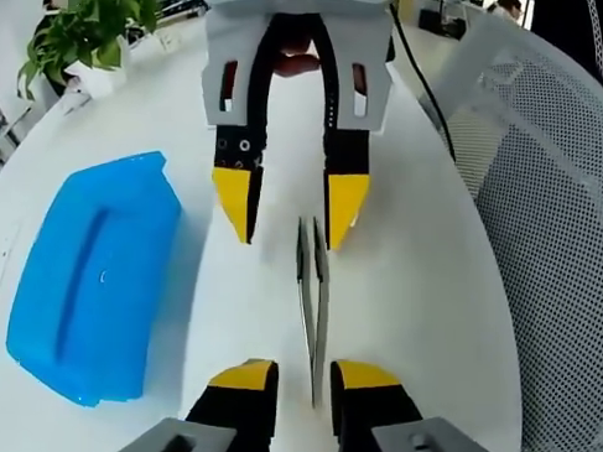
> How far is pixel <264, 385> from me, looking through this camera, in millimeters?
82 millimeters
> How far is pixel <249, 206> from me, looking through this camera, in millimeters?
139 millimeters
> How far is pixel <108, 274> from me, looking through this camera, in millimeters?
164 millimeters
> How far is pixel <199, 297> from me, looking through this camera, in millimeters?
154 millimeters
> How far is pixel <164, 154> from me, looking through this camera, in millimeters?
247 millimeters
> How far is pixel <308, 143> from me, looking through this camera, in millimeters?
233 millimeters
